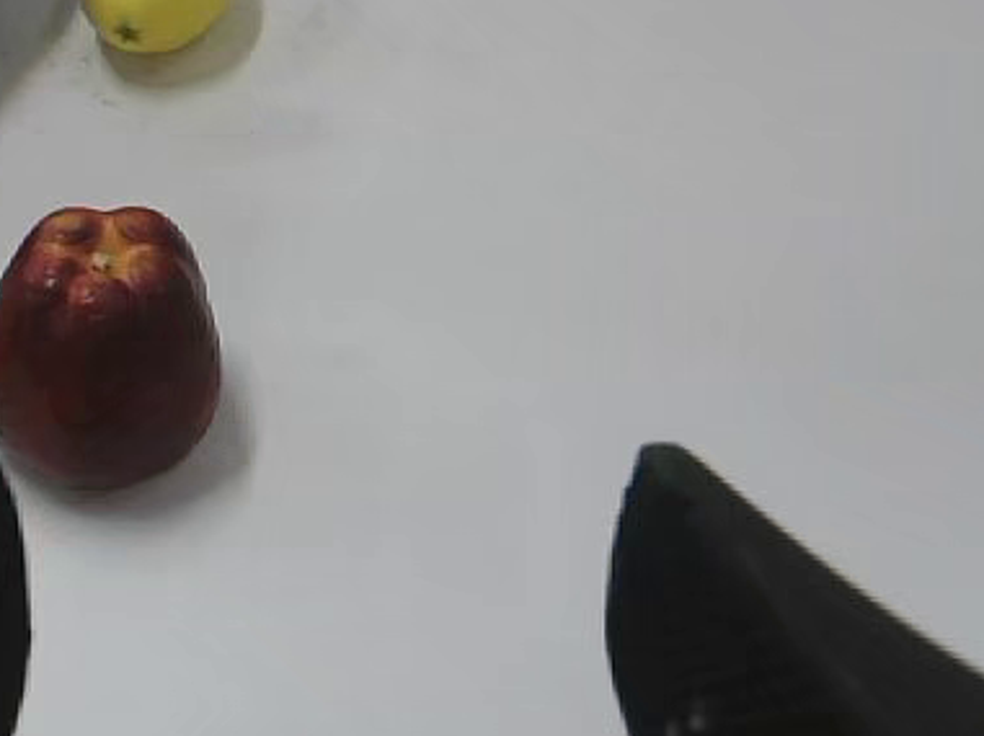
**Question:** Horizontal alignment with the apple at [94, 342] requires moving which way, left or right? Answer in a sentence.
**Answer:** Aligning the TCP with the apple at [94, 342] requires a shift to the left.

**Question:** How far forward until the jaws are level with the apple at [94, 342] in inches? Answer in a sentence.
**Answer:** Looking down the gripper's axis, the fingertips are behind the apple at [94, 342] by 7.8 inches.

